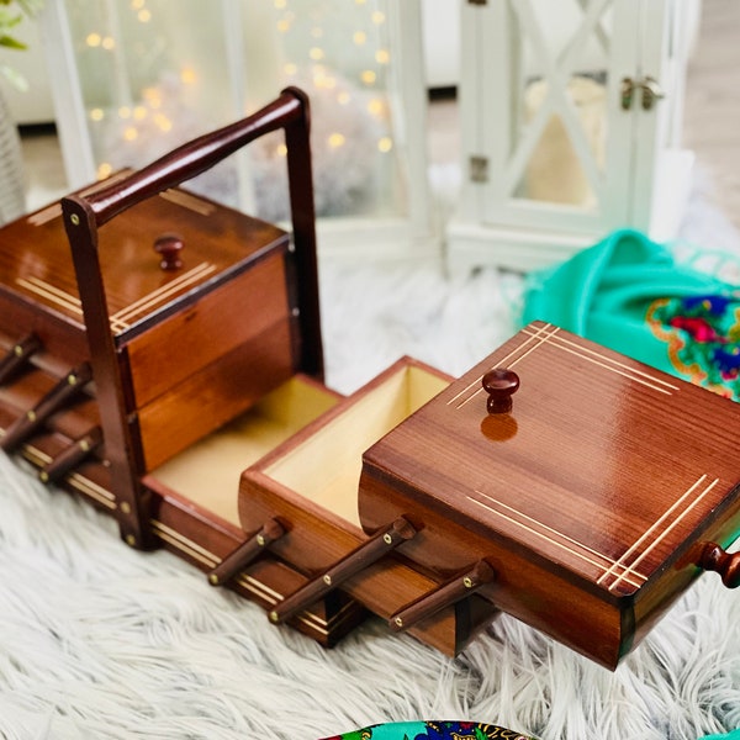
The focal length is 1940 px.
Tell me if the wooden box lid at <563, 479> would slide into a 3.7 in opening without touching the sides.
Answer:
Nope
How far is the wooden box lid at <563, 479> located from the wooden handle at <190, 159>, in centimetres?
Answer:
33.9 cm
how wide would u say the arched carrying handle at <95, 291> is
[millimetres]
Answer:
202 mm
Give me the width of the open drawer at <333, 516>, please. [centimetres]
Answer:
17.7 cm
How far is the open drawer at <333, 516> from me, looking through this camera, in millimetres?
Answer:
1277 mm
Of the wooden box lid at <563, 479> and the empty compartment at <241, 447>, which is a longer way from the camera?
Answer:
The empty compartment
